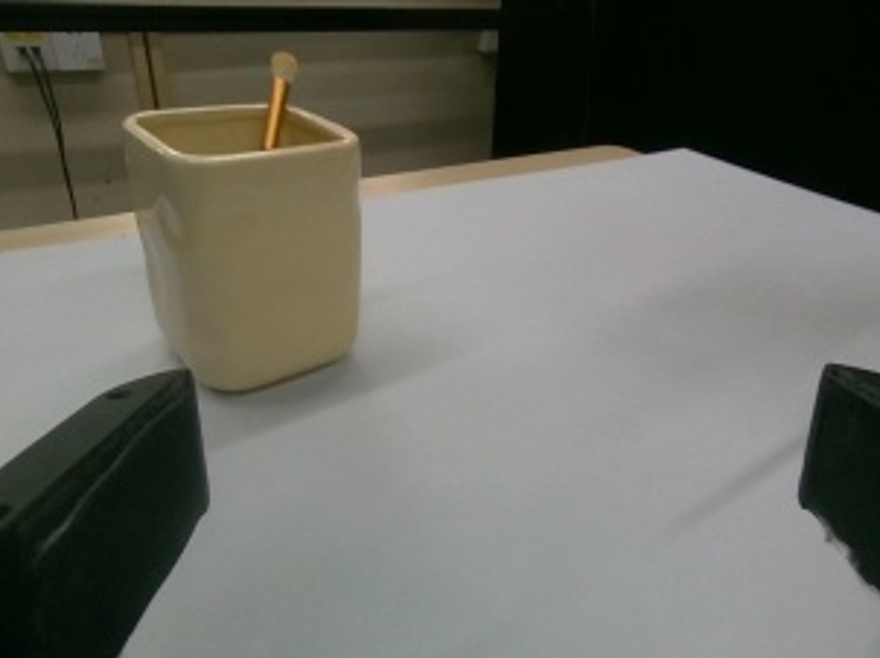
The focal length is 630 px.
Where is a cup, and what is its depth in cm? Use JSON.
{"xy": [246, 211], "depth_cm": 24.3}
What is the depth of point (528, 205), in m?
0.533
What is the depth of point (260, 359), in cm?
28.1
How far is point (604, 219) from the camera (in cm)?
51.8
